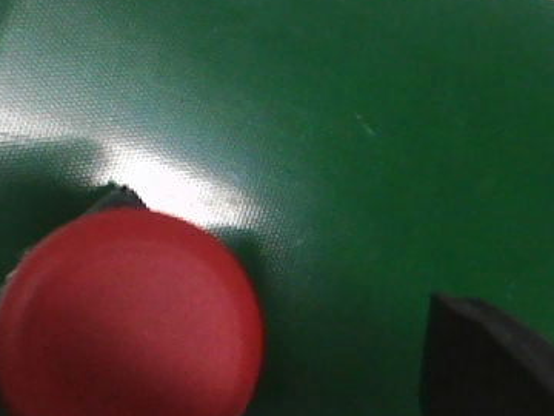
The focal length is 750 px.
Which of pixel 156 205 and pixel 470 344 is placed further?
pixel 156 205

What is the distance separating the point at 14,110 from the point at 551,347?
0.407 ft

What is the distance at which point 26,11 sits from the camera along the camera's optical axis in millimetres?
170

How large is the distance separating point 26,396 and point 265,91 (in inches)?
4.08

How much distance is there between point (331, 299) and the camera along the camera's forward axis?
0.194m

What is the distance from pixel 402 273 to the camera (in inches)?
7.84

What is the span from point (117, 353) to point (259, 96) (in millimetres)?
94

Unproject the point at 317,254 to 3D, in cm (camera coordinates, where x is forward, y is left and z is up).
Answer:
(19.2, -1.0, -1.2)

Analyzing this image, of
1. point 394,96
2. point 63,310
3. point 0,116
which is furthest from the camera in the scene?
point 394,96

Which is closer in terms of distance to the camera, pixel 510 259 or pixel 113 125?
pixel 113 125

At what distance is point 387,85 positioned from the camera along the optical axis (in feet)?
0.642

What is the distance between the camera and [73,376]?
0.106m

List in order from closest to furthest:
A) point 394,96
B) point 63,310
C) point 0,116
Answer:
point 63,310 → point 0,116 → point 394,96

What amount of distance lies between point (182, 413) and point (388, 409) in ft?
0.332

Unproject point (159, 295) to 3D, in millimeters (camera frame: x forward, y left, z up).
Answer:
(109, 17, -13)

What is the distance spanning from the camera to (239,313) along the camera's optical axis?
114 mm

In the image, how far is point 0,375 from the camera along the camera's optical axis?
0.346 feet

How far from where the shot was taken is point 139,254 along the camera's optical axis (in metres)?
0.109

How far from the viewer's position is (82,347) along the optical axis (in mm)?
106

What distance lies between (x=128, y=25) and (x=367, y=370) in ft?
0.344

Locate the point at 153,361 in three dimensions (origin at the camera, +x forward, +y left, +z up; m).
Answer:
(0.109, 0.018, -0.022)

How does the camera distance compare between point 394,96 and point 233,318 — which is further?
point 394,96

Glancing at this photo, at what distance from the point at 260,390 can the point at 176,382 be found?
0.083 metres
